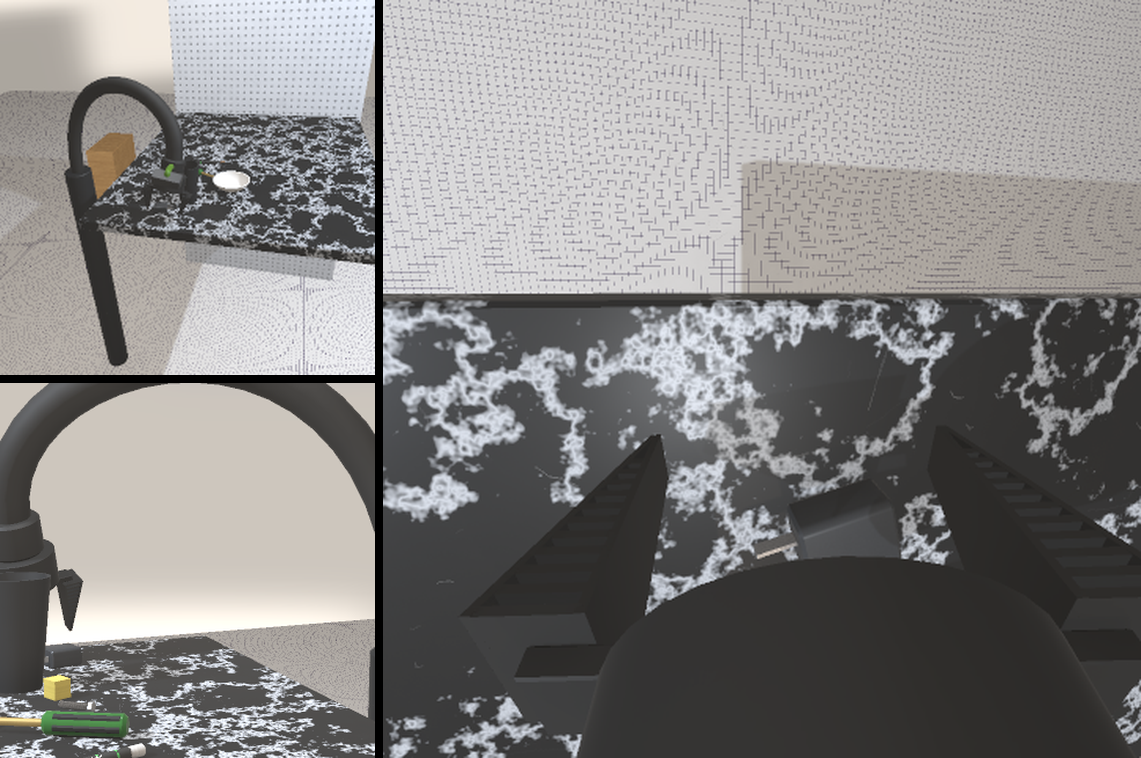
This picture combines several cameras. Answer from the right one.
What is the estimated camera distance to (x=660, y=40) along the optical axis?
91.1 centimetres

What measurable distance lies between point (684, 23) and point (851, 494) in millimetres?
1090

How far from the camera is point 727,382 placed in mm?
154

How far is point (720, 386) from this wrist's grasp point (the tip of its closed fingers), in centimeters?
3.6

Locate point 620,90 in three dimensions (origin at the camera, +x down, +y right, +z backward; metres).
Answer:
(-0.595, -0.292, -0.921)

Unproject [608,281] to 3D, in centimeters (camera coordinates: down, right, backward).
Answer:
(-22.1, -35.1, -101.4)

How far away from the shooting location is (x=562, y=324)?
138 mm

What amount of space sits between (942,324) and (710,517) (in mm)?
112

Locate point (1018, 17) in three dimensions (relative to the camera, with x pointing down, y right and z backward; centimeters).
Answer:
(-84.4, 59.9, -104.6)

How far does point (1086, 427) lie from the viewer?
19.3 cm

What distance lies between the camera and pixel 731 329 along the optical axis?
14.9 centimetres

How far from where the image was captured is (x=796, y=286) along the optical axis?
1107 mm

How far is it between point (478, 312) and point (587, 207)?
0.95 metres

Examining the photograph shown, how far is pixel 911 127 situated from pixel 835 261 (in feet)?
1.16

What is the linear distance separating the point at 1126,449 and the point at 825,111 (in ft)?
3.39

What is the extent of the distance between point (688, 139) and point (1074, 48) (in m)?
0.97

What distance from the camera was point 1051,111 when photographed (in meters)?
1.12

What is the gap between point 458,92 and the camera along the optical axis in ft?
2.84

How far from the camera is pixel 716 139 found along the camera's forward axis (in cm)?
98.2
